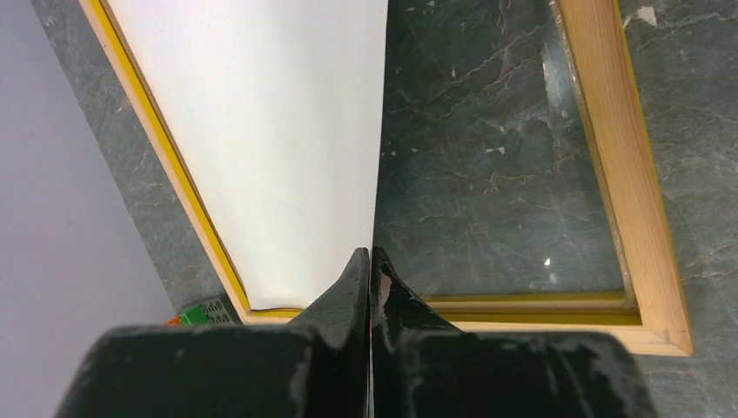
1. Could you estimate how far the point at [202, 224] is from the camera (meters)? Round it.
0.33 meters
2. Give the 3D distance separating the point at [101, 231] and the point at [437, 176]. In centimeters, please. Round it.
50 centimeters
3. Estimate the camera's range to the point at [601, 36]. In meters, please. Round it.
0.13 meters
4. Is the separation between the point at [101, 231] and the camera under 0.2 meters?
no
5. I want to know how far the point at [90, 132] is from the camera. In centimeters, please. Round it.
49 centimeters
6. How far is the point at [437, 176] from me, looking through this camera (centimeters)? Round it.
20 centimeters
